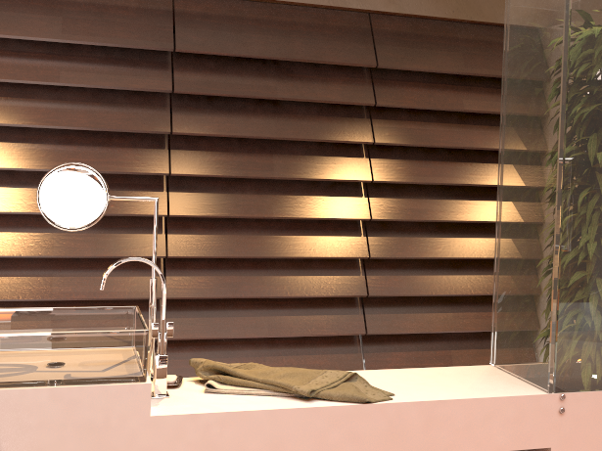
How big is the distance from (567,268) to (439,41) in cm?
229

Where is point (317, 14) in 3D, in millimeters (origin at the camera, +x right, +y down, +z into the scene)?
(82, -1051, 4274)

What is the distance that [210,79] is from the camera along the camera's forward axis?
4.07 m

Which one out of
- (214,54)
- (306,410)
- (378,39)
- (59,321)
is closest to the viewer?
(306,410)

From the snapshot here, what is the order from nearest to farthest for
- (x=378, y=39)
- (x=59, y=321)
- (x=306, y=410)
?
(x=306, y=410) → (x=59, y=321) → (x=378, y=39)

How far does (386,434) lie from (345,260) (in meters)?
2.12

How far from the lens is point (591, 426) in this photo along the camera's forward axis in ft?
7.97

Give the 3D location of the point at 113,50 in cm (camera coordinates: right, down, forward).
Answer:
(-86, -80, 401)

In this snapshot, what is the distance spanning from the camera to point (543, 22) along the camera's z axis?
241 cm

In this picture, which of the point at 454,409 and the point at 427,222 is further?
the point at 427,222

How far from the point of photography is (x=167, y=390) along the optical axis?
2.34 m

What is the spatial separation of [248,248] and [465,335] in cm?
127

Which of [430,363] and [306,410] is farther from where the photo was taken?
[430,363]

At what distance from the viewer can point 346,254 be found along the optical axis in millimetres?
4265

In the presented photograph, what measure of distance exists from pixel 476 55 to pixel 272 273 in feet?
5.04

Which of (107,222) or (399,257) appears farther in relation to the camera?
(399,257)

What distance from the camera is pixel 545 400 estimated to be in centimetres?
238

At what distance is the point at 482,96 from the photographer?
14.5 feet

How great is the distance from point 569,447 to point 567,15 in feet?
3.95

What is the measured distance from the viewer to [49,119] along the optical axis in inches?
153

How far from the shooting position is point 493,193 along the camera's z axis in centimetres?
453

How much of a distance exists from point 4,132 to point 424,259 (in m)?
2.10

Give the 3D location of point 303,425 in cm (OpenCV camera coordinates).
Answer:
(1, 50, 221)
